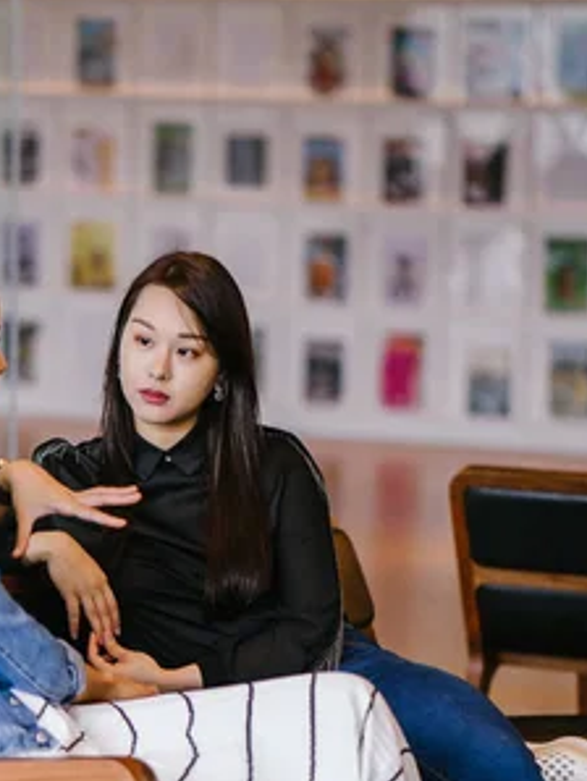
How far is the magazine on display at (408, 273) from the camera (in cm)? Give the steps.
Edge pixels: (405, 230), (405, 306)
True size ≈ 34.3 cm
Size in pixels = 306 − 230 = 76 px
Focal length ≈ 2610 px
Distance = focal length × true size ÷ size in pixels = 2610 × 34.3 ÷ 76 = 1177.9 cm
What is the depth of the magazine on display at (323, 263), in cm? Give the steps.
Edge pixels: (327, 233), (327, 302)
True size ≈ 31.5 cm
Size in pixels = 302 − 233 = 69 px
Distance = focal length × true size ÷ size in pixels = 2610 × 31.5 ÷ 69 = 1191.5 cm
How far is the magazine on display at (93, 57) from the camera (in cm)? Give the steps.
Edge pixels: (96, 18), (95, 88)
True size ≈ 32.8 cm
Size in pixels = √((96 − 95)² + (88 − 18)²) = 70 px
Distance = focal length × true size ÷ size in pixels = 2610 × 32.8 ÷ 70 = 1223.0 cm
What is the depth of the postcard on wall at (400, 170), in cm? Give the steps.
Edge pixels: (403, 136), (403, 204)
True size ≈ 30.6 cm
Size in pixels = 204 − 136 = 68 px
Distance = focal length × true size ÷ size in pixels = 2610 × 30.6 ÷ 68 = 1174.5 cm
